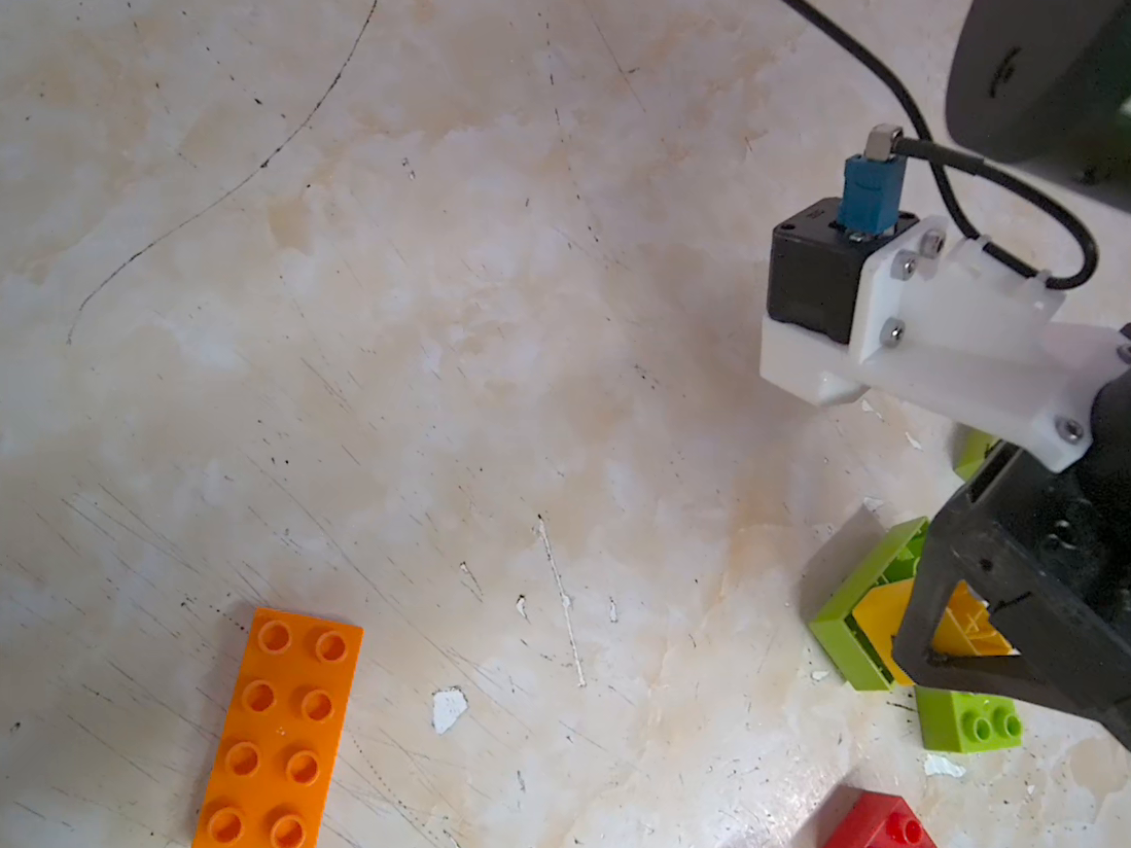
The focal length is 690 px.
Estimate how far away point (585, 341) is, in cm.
27.4
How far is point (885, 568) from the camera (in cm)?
27.1
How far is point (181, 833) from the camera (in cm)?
19.3
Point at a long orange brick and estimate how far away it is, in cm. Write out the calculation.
Location: (276, 737)
Edges: (224, 729), (336, 754)
Size in pixels = sqrt((336 - 224)^2 + (754 - 729)^2) = 115 px
Actual size: about 3.1 cm
Distance = focal length * actual size / size in pixels = 690 * 3.1 / 115 = 18.6 cm
